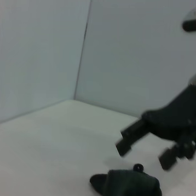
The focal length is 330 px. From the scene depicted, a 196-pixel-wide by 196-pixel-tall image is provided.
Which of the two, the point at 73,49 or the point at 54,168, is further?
the point at 73,49

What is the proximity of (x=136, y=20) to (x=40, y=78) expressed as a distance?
0.301m

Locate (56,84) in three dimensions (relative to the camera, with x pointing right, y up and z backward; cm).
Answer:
(-11.0, 3.7, -87.0)

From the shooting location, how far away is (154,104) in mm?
920

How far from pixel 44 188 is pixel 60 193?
0.025 m

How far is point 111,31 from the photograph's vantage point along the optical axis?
920 mm

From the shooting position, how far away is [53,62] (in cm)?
82.6

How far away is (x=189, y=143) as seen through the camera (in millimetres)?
401

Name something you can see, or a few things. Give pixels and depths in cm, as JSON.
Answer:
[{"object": "rag", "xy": [127, 188], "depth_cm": 46.1}]

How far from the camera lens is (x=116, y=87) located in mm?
946

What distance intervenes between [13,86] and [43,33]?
0.140 m

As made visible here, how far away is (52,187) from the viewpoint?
48.1cm

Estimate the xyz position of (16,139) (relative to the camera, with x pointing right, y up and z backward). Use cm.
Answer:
(-15.4, -7.8, -62.0)

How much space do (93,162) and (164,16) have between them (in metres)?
0.457

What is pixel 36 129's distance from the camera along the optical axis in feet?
2.272

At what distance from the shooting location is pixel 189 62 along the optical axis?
86.6 centimetres

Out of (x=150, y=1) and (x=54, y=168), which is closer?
(x=54, y=168)

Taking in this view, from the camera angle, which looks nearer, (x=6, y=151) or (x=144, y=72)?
(x=6, y=151)
